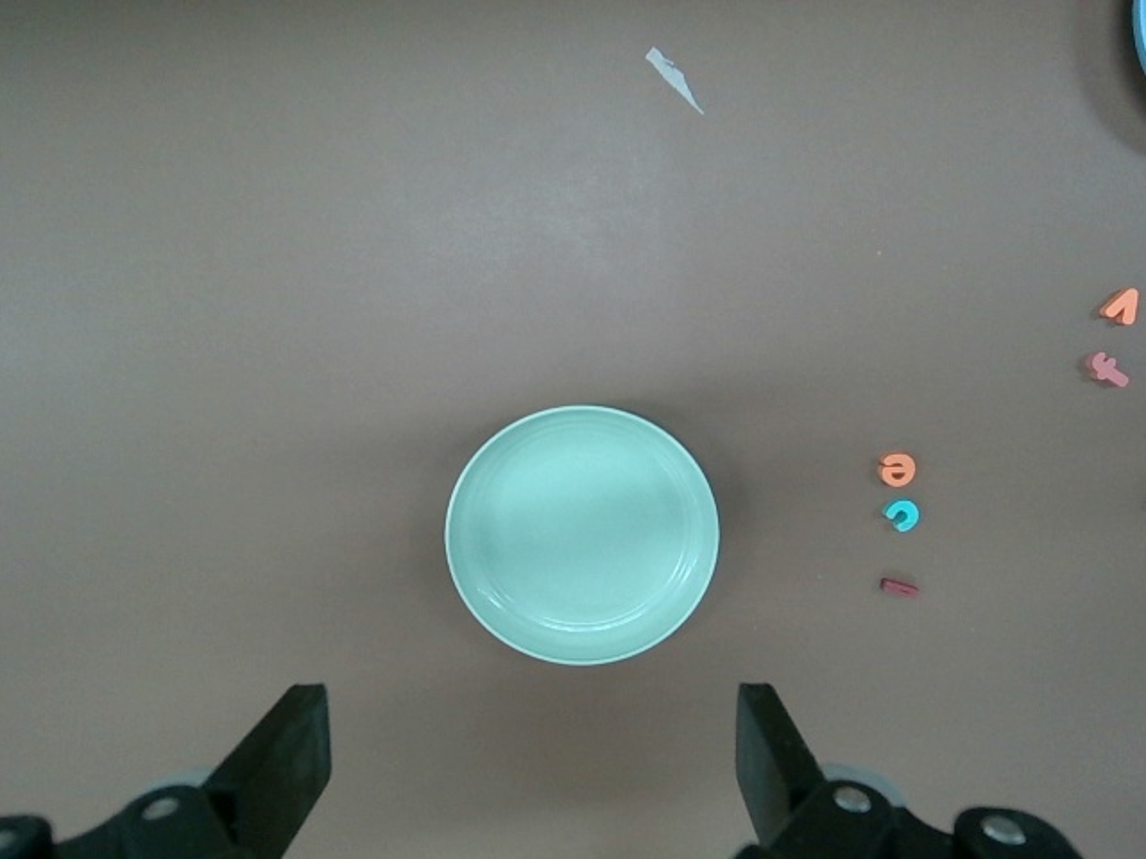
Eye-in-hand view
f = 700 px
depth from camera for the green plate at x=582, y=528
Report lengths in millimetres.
522

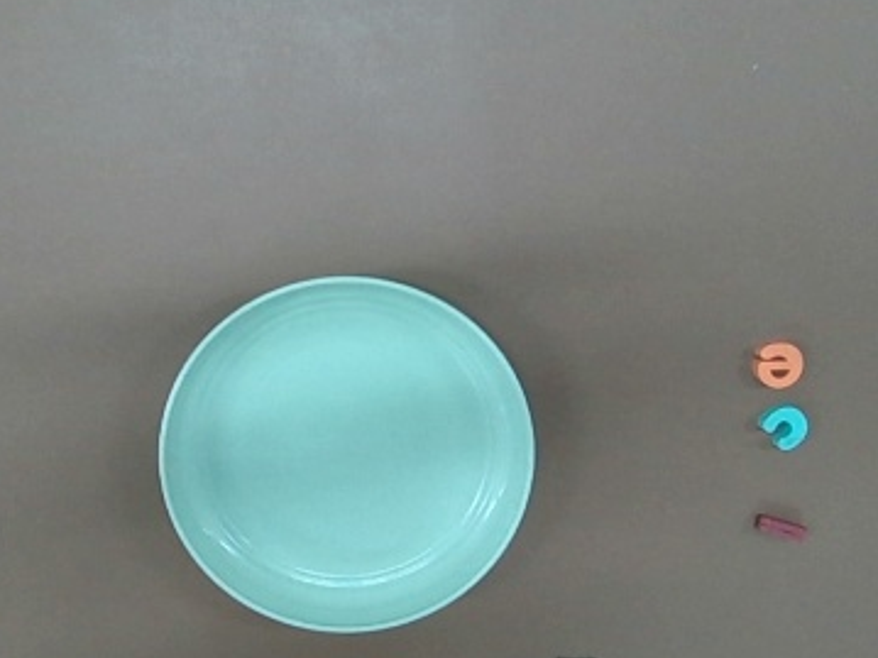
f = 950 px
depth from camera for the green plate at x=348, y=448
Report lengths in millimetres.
520

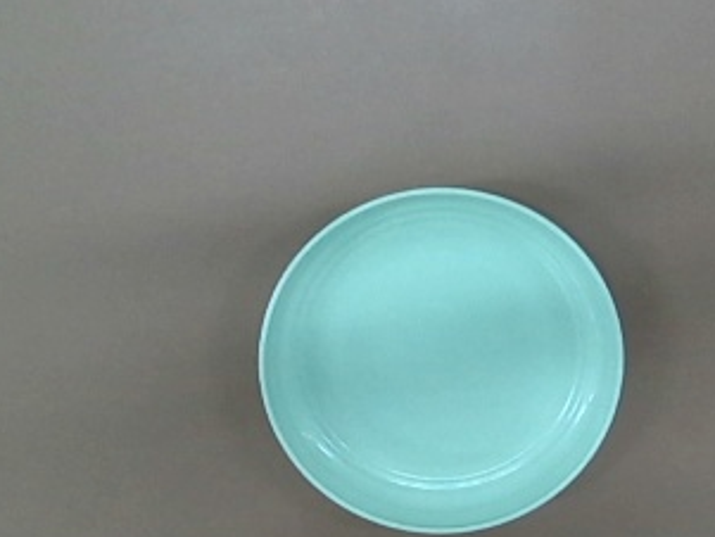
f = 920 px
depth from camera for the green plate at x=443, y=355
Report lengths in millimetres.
520

